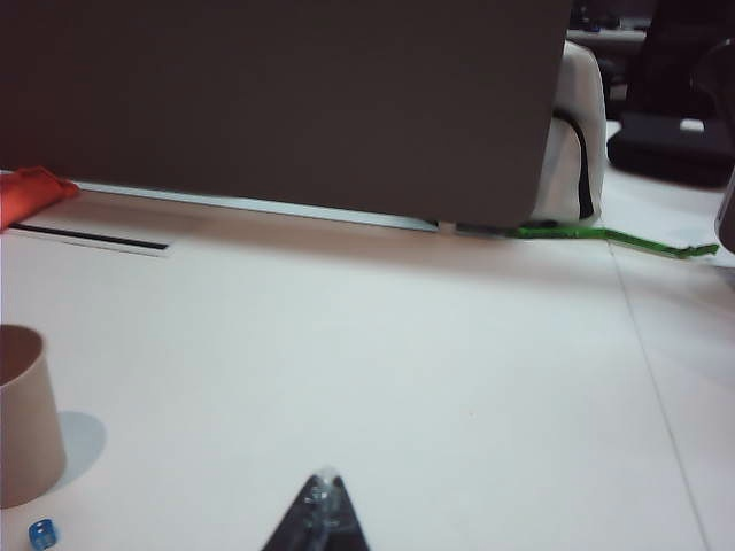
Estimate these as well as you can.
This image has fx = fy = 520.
Operator: What's the distance between the gripper's fingertips and the cup (inches)? A rough figure will do.
Robot: 12
